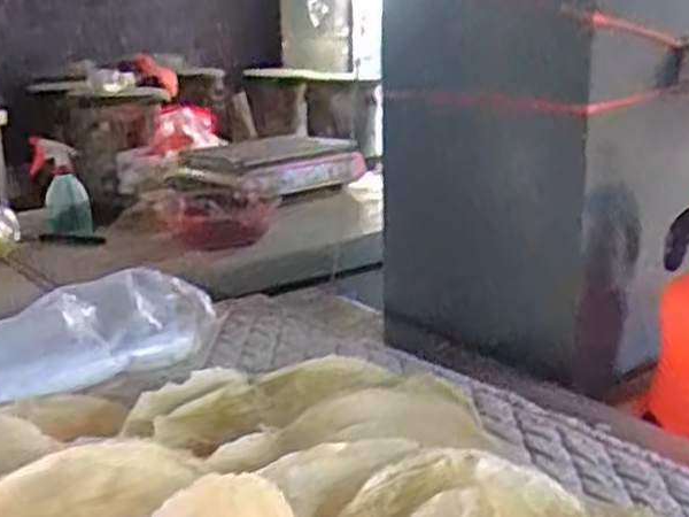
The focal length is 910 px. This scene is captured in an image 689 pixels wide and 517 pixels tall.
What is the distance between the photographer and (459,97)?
1296 millimetres

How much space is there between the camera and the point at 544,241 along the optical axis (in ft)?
4.55

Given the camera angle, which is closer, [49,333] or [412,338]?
[49,333]

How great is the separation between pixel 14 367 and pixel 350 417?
39.1 cm

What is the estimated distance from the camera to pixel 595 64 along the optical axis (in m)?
1.10

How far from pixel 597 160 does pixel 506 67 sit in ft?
0.73

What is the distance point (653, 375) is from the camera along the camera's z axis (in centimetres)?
115.4

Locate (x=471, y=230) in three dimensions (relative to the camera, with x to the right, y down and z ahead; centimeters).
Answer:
(20.5, -4.6, 147.4)

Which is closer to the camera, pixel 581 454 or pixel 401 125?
pixel 581 454

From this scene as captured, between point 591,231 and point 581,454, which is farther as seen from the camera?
point 591,231

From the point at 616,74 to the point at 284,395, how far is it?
0.56 metres

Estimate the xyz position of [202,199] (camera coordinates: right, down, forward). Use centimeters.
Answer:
(-26.5, -11.1, 172.1)

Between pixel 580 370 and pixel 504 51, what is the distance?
445 mm

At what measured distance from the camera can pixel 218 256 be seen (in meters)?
1.61

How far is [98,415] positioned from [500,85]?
688mm

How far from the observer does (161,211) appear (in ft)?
5.61

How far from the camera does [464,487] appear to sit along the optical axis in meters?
0.82

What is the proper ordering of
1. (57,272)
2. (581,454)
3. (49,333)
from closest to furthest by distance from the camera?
(581,454), (49,333), (57,272)

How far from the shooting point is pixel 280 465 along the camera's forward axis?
83.5 cm

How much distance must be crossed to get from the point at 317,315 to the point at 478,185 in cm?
32.9

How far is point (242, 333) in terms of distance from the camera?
1.28 m

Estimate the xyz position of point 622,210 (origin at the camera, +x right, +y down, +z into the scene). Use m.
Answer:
(0.346, -0.059, 1.127)

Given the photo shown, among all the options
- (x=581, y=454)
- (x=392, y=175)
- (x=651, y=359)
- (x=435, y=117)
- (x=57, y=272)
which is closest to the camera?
(x=581, y=454)
